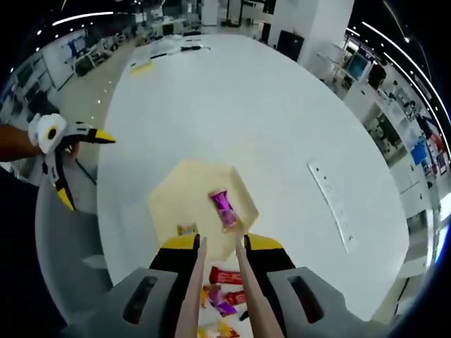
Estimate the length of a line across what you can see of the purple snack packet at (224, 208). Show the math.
Actual size ≈ 7.8 cm
Edge pixels: (218, 192), (232, 227)
Apparent size = √((232 - 218)² + (227 - 192)²) = 38 px
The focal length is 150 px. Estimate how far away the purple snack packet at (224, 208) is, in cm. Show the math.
Depth = focal length × actual size / apparent size = 150 × 7.8 / 38 = 30.8 cm
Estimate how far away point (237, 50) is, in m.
0.802
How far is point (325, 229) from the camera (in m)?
0.291
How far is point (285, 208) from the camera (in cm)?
31.6
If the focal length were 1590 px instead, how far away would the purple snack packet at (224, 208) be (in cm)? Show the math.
Depth = focal length × actual size / apparent size = 1590 × 7.8 / 38 = 326.4 cm
